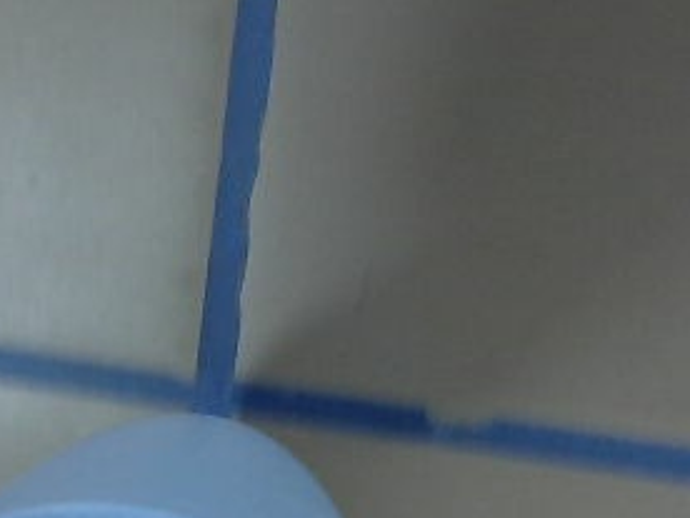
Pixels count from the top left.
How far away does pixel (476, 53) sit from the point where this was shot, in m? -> approximately 0.279 m
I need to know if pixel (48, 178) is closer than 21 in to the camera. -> yes
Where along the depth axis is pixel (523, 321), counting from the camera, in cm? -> approximately 29.1 cm
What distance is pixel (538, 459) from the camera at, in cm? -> approximately 29.9 cm
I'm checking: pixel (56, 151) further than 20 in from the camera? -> no
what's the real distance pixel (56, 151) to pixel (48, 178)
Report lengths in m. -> approximately 0.007 m
